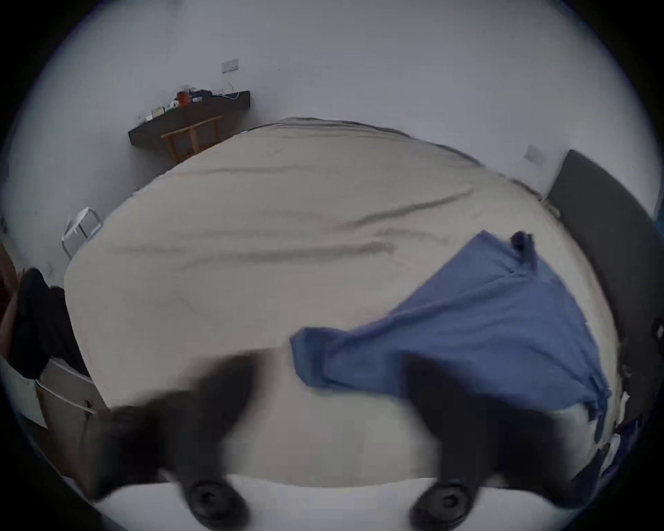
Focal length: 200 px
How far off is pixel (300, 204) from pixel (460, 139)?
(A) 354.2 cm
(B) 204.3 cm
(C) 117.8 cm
(C)
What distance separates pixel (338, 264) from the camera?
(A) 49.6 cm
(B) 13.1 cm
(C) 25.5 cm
(C)
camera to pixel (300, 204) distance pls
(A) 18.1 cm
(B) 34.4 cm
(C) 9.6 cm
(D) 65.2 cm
(B)
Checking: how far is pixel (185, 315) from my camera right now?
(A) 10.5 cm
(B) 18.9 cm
(B)
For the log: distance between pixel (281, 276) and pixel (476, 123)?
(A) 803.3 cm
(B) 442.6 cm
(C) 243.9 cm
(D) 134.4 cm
(D)
